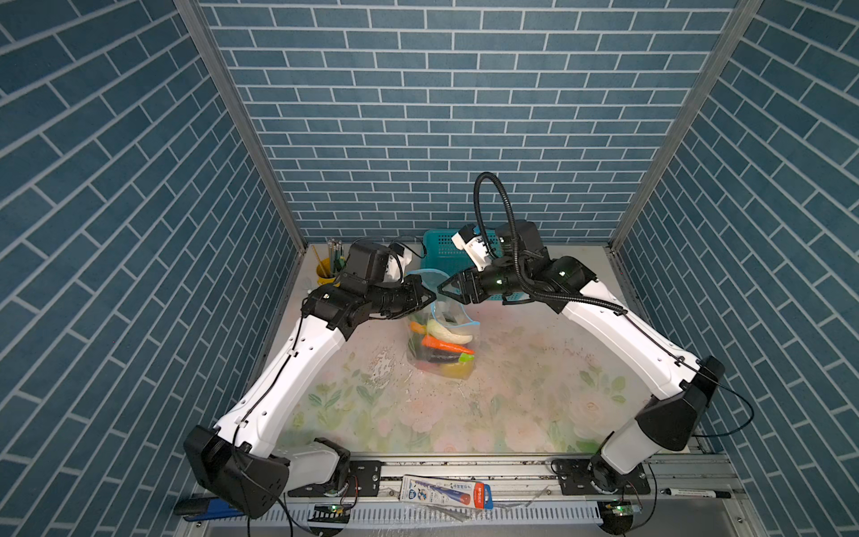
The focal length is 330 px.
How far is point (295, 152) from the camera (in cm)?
98.4
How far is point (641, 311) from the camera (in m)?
1.11
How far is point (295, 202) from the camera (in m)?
1.12
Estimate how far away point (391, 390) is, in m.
0.89
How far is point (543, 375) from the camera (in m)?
0.92
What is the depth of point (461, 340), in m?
0.87
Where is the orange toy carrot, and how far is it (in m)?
(435, 343), 0.872 m
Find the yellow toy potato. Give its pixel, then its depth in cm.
(462, 370), 88.5 cm
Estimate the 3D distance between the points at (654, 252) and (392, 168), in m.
0.87
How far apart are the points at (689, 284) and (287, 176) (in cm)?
123.0
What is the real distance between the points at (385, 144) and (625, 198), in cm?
81.6
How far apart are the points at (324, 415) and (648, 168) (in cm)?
118.7
